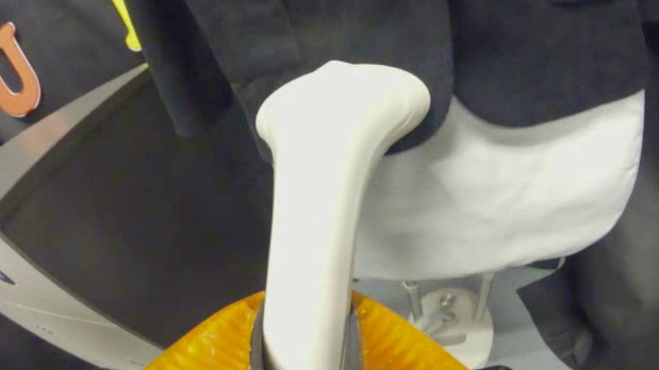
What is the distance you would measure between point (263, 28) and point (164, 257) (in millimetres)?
264

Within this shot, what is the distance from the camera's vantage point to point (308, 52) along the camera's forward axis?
21.8 cm

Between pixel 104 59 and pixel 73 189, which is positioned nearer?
pixel 73 189

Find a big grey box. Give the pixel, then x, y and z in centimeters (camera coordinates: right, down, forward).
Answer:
(65,217), at (-19.6, 3.3, 20.0)

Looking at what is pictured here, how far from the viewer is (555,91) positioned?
192 millimetres

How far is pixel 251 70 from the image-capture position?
0.24 m

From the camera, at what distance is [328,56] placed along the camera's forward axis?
0.22m

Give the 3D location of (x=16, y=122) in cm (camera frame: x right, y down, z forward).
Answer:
(-104.3, -21.0, 76.2)

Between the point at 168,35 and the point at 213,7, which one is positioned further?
the point at 168,35

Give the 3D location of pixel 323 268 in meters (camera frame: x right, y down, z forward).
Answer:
(-0.002, 0.035, 0.122)

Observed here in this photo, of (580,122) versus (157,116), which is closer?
(580,122)

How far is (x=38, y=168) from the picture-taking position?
0.18 m

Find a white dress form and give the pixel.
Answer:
(512, 196)

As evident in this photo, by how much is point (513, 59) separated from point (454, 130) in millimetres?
73

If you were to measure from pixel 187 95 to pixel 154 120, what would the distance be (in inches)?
2.22

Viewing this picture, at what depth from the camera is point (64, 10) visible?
52.2 centimetres

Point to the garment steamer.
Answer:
(320,217)

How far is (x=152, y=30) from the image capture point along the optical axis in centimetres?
25.9

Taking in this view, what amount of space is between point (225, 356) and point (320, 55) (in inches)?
8.15

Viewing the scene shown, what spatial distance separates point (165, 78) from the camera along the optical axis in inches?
11.61
